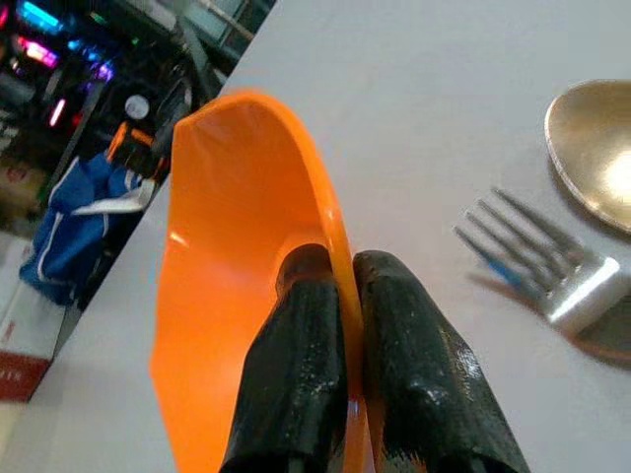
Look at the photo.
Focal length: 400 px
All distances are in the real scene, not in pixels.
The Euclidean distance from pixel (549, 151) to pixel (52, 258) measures 796mm.
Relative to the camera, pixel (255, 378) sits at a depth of 62mm.
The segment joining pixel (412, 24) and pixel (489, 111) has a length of 105mm.
